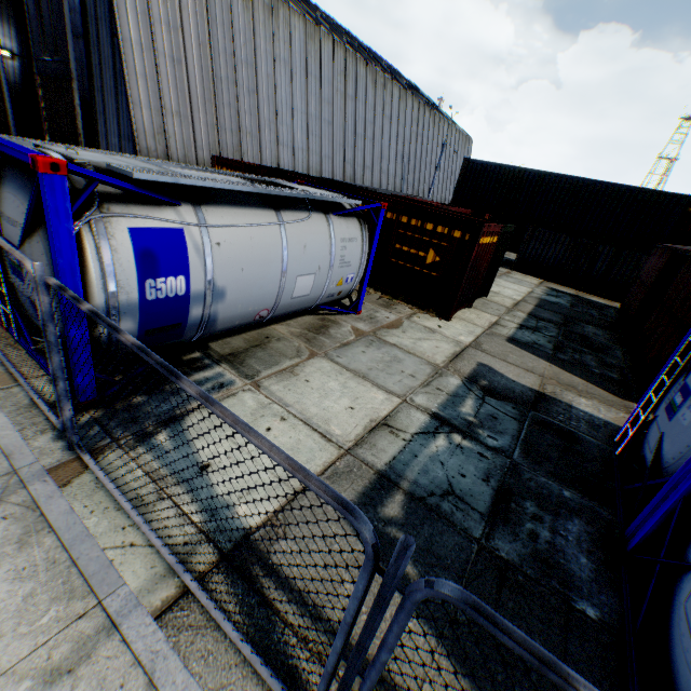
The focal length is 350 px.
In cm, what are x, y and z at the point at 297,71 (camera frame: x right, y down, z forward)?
(-302, -1718, 2169)

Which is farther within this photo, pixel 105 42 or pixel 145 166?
pixel 105 42

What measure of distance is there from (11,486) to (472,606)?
4.50 metres

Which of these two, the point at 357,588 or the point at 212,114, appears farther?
the point at 212,114

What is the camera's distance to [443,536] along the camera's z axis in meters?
4.02

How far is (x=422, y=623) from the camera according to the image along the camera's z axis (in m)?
3.16

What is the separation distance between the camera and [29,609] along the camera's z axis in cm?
269

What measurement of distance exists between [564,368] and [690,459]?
600 centimetres

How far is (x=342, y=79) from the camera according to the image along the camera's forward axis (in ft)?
82.6

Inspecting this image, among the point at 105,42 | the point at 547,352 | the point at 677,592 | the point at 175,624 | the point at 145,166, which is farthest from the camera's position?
the point at 105,42

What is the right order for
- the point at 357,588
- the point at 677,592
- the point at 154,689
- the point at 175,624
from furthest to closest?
the point at 677,592, the point at 175,624, the point at 154,689, the point at 357,588

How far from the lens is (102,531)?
330 cm

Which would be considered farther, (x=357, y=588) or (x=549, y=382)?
(x=549, y=382)

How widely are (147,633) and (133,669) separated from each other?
22 centimetres

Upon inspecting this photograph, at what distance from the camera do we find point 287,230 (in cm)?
652

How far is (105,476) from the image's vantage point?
141 inches

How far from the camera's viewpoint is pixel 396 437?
542 cm

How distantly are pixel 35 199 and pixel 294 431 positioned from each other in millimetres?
4064

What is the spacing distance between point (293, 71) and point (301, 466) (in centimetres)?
2658

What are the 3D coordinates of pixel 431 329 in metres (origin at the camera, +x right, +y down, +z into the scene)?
(2.49, -0.45, 10.01)

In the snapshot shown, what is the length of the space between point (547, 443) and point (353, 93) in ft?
96.5

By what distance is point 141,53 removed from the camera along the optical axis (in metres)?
14.8

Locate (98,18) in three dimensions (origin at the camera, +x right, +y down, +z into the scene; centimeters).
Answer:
(-1072, -1419, 1502)
